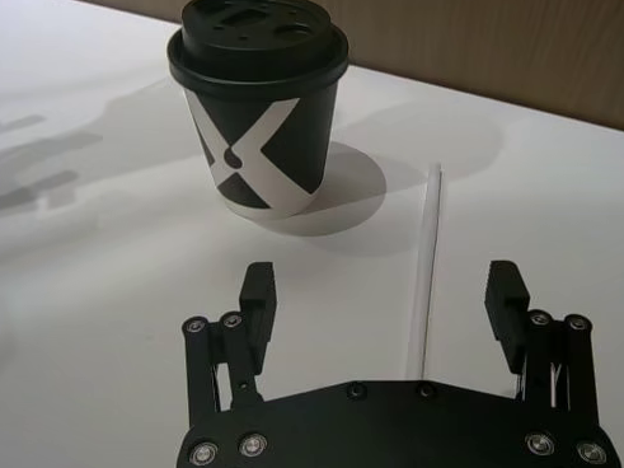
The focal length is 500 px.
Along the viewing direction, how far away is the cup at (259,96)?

0.227 m

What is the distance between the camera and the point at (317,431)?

0.112 m

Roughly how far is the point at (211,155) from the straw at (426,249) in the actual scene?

0.132 m

